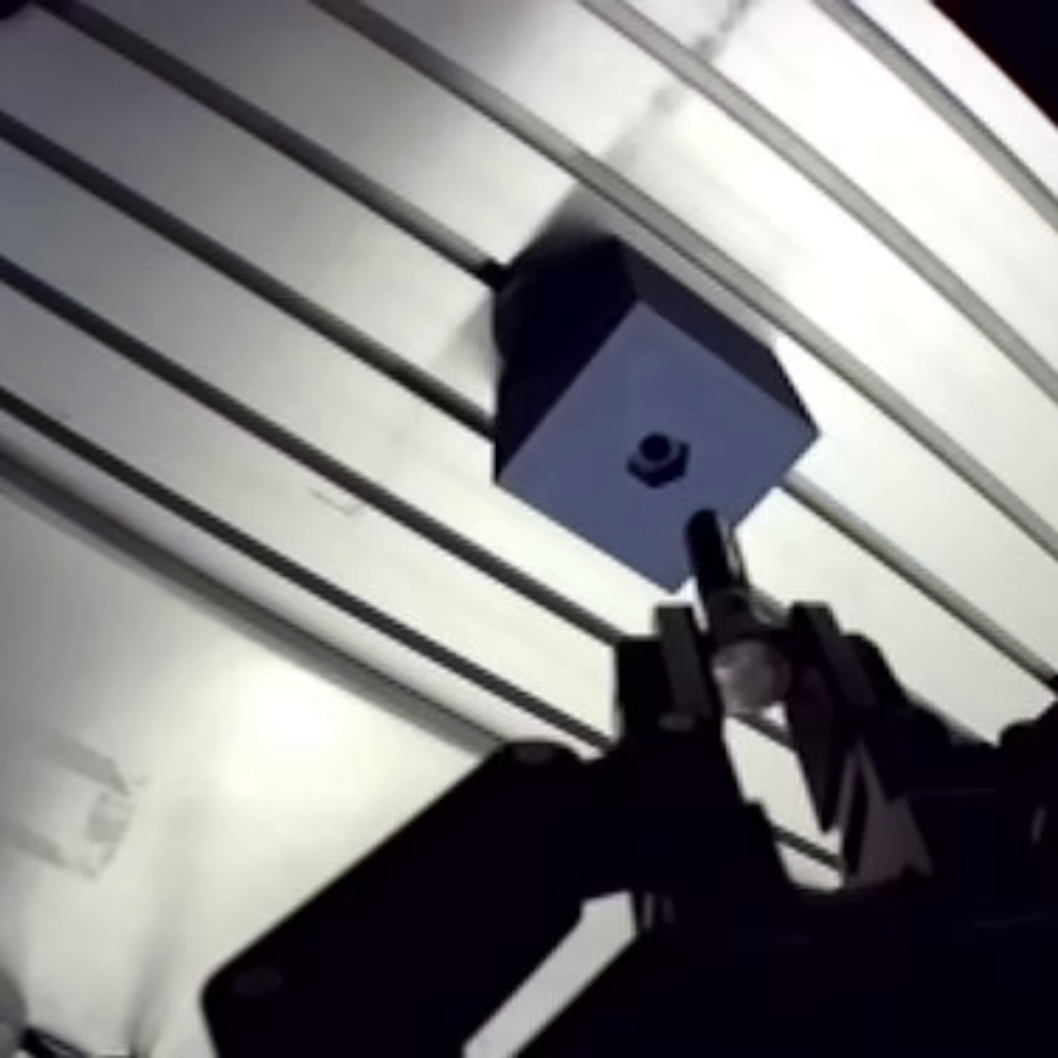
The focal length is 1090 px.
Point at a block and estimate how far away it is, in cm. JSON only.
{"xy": [654, 417], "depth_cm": 32.6}
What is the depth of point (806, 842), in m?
0.532
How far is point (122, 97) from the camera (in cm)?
33.2
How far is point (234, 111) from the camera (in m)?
0.345
